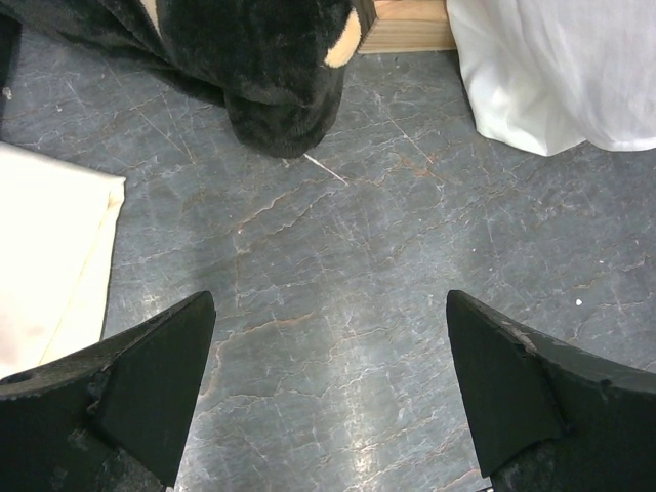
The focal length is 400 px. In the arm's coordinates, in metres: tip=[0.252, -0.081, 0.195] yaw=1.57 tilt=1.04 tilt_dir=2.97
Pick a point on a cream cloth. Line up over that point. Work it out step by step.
Cream cloth: pixel (59, 207)
Going straight down, the gripper lands at: (267, 298)
Gap right in the image ≈ -0.150 m
Gap up in the image ≈ 0.065 m
Image right, in the arm's axes = (cos(yaw), sin(yaw)) = (cos(1.57), sin(1.57)) = (0.001, 1.000)
Image up, in the arm's axes = (-sin(yaw), cos(yaw)) = (-1.000, 0.001)
Move = gap right * image right + gap up * image up = -0.150 * (0.001, 1.000) + 0.065 * (-1.000, 0.001) = (-0.065, -0.150) m
Target = tip + move = (0.252, -0.081) + (-0.065, -0.150) = (0.187, -0.231) m
Length of the move = sqrt((-0.065)^2 + (-0.150)^2) = 0.163 m
Already lined up (within 0.02 m)? 0.163 >= 0.02, so no
